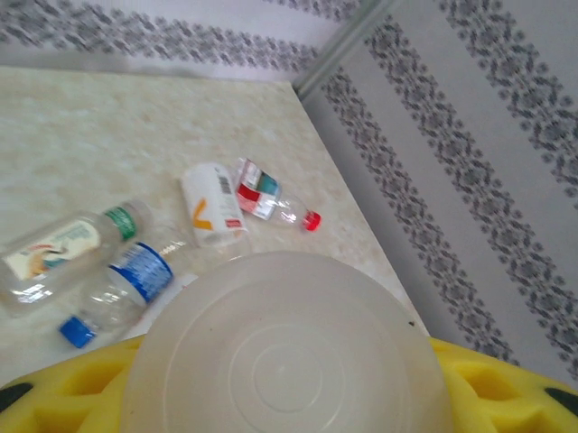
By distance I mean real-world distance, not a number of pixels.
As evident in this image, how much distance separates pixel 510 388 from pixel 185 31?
0.58 m

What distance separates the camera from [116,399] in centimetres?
6.0

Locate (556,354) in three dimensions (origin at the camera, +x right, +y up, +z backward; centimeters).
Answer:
(45.4, -22.5, -58.3)

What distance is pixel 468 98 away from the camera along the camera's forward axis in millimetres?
590

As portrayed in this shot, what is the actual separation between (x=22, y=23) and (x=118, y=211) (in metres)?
0.25

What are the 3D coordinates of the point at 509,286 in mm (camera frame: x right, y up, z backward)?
(393, -116, -609)

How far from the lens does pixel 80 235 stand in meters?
0.34

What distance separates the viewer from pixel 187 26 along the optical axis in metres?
0.52

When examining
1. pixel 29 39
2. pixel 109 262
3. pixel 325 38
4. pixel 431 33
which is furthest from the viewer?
pixel 325 38

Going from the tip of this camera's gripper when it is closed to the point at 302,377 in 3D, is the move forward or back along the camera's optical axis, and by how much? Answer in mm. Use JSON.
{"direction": "back", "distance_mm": 26}

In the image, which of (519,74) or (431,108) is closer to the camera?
(519,74)

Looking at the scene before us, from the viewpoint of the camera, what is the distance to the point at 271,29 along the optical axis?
1.983ft

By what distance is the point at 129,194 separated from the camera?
45.6 cm

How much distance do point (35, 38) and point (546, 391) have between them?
0.56 metres

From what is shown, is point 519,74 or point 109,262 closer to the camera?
point 109,262

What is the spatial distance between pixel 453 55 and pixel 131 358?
67.8cm

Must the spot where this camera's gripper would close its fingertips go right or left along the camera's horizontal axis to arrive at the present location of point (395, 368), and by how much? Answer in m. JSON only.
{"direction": "right", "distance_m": 0.021}

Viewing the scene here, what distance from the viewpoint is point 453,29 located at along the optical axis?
1.903 ft

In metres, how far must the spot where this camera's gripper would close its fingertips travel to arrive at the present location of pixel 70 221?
0.33

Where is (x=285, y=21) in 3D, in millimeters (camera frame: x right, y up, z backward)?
(5, 340, -604)

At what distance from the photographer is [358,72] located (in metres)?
0.72

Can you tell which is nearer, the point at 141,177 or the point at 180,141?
the point at 141,177

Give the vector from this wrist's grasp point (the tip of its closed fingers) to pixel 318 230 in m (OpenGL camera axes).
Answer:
(0.062, 0.015, -0.540)

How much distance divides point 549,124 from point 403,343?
0.61 metres

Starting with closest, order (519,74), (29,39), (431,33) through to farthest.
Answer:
1. (29,39)
2. (519,74)
3. (431,33)

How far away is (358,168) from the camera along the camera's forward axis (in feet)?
2.52

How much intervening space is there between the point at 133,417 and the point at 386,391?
0.150 ft
